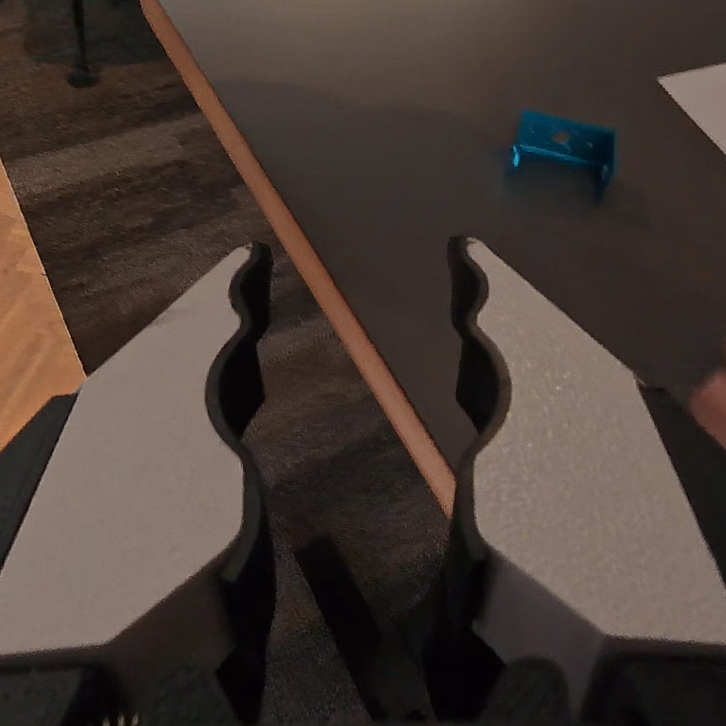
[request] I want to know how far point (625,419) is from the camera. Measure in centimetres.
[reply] I'd estimate 8.9 cm.
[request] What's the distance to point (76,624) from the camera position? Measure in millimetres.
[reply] Looks like 68 mm.
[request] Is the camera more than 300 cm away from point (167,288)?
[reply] Nope.
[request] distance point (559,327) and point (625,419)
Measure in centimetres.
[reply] About 2.1 cm, straight-line.
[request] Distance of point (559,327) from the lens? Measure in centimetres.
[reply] Approximately 10.6 cm.
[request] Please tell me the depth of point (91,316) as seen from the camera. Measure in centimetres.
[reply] About 150.1 cm from the camera.
